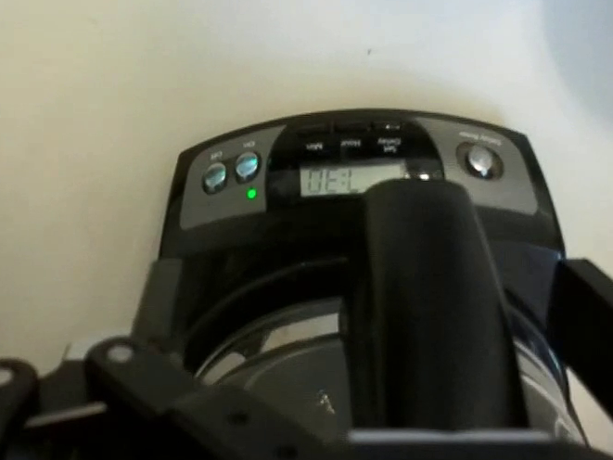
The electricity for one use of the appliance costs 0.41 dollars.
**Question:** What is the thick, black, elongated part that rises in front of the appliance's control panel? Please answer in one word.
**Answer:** Handle

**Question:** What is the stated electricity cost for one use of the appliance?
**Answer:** The stated electricity cost is 0.41 dollars per use.

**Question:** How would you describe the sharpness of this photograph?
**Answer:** Somewhat soft and slightly blurry

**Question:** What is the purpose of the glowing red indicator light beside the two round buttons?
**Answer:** The indicator light is green, not red.

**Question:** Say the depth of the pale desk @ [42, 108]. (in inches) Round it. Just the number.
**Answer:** 11

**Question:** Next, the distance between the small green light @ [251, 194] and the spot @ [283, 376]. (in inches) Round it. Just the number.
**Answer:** 3

